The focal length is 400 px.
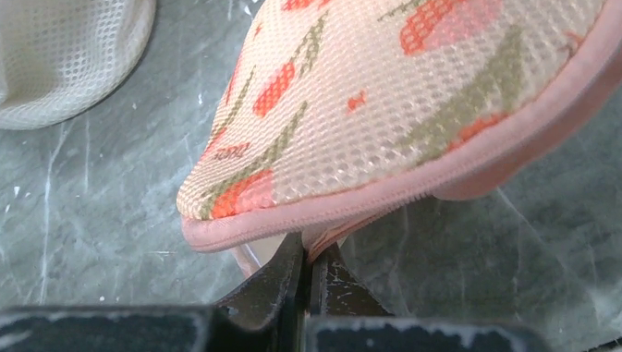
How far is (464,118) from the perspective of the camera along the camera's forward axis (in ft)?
0.248

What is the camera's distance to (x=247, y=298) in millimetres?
84

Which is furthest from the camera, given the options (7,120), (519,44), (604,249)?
(7,120)

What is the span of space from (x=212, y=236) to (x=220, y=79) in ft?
0.564

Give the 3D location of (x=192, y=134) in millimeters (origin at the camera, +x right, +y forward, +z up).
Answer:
(-72, 247, 25)

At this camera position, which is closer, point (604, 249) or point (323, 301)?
point (323, 301)

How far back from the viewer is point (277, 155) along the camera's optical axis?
100mm

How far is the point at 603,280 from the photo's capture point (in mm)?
174

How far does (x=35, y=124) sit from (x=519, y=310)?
31.0cm

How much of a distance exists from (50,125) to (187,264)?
0.144m

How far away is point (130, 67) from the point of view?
10.47 inches

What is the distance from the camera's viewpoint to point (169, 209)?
0.792ft

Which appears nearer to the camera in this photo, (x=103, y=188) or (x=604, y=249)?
(x=604, y=249)

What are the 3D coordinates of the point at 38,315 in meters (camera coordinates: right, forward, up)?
(-0.024, 0.035, -0.012)

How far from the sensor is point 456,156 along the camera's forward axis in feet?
0.242

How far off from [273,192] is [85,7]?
8.96 inches

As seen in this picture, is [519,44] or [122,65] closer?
[519,44]

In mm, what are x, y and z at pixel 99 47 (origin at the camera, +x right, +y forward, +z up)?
(-132, 257, 80)

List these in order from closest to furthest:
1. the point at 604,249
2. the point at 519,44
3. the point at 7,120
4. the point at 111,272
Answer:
the point at 519,44 → the point at 604,249 → the point at 111,272 → the point at 7,120

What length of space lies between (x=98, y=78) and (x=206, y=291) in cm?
15.1

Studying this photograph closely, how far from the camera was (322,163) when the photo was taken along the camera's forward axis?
0.289 feet

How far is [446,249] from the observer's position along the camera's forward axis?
0.195m
